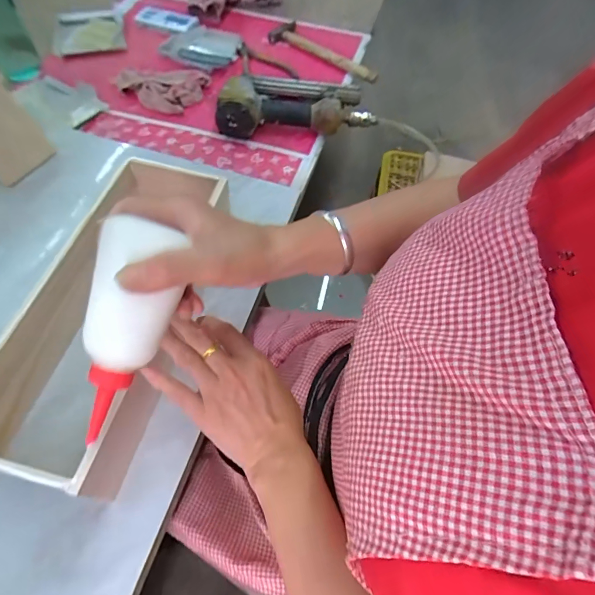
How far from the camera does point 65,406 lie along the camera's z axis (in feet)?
1.253

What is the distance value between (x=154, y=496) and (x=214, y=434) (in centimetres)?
9.4

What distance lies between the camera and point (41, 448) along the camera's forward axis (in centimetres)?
35.1

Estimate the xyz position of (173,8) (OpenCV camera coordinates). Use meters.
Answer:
(-0.273, -0.630, 0.825)

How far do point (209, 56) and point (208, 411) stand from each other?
707 mm

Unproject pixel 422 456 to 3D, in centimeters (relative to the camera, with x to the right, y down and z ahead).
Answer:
(5.6, 7.2, 17.7)

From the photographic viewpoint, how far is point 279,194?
22.17 inches

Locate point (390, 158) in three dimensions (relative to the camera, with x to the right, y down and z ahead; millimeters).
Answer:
(284, -430, 1210)

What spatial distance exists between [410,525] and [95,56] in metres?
0.912

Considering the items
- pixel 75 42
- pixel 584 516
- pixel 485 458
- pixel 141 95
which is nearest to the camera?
pixel 584 516

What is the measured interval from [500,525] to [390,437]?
59 millimetres

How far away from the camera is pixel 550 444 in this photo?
14.4 cm

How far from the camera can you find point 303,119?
0.626 metres

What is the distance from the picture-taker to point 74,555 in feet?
1.035

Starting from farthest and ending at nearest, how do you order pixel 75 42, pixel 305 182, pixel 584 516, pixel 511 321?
pixel 75 42 → pixel 305 182 → pixel 511 321 → pixel 584 516

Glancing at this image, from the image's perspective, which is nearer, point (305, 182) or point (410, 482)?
point (410, 482)

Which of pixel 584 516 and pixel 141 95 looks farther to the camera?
pixel 141 95

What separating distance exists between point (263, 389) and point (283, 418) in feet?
0.098

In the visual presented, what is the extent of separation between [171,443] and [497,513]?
0.297 meters

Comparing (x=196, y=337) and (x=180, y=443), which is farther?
(x=180, y=443)

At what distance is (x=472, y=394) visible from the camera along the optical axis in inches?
6.97

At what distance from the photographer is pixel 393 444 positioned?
7.51 inches

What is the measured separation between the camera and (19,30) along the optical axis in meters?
0.689
